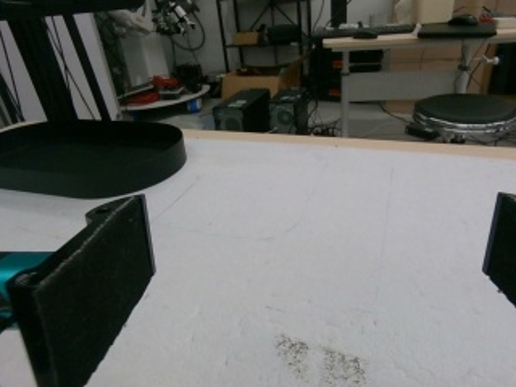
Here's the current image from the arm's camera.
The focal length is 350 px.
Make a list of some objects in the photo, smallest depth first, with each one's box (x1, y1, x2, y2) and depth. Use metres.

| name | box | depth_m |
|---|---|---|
| computer keyboard | [313, 24, 416, 39] | 1.440 |
| black computer tower | [213, 89, 269, 132] | 1.736 |
| black computer tower | [269, 89, 310, 134] | 1.827 |
| cardboard box | [221, 58, 303, 100] | 2.585 |
| white desk | [121, 84, 210, 113] | 2.771 |
| cardboard box | [232, 32, 261, 45] | 3.046 |

